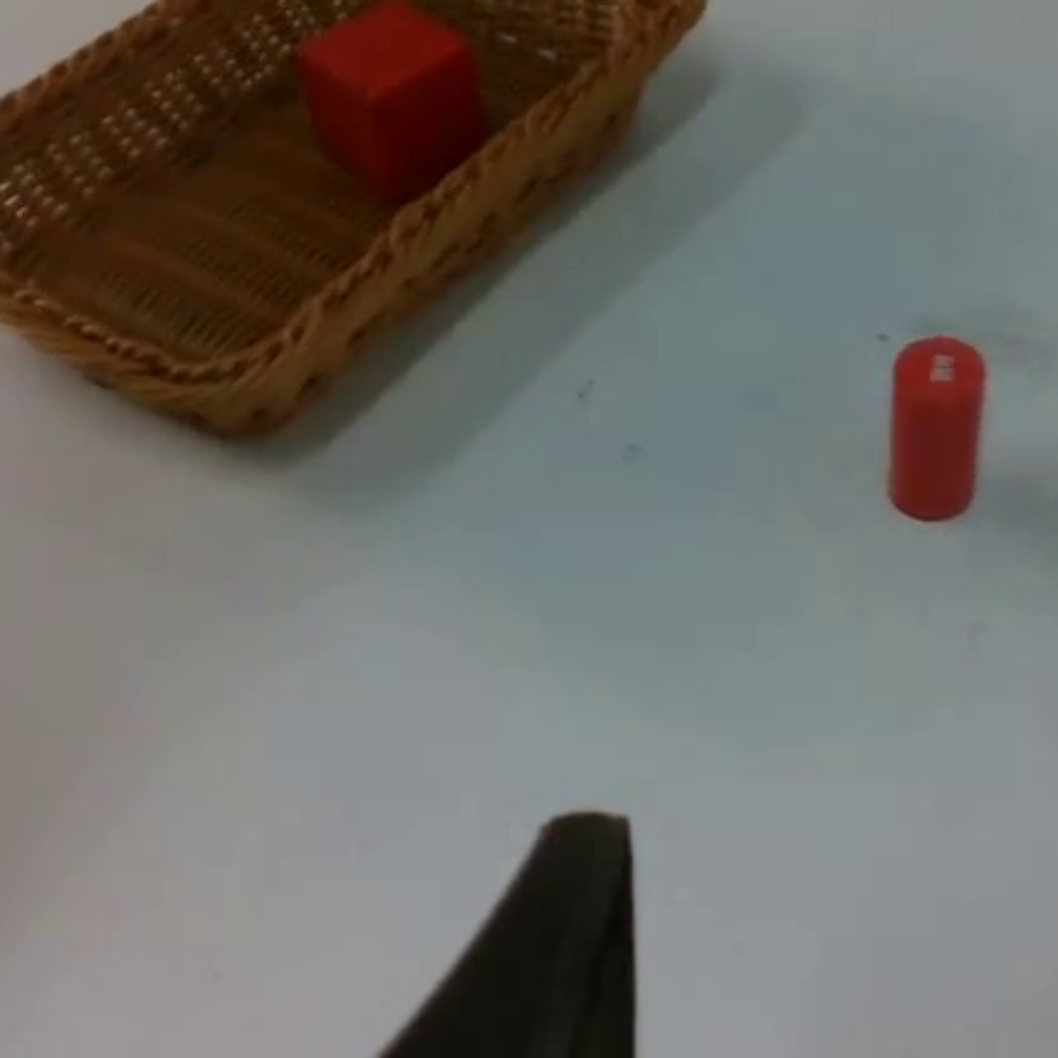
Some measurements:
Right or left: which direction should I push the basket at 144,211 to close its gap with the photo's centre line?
Right.
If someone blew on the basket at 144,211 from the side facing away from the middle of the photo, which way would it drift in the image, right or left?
Right.
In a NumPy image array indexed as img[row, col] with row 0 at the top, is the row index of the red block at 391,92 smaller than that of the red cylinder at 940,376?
Yes.
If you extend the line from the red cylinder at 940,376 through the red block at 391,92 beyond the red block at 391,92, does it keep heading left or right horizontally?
Left.
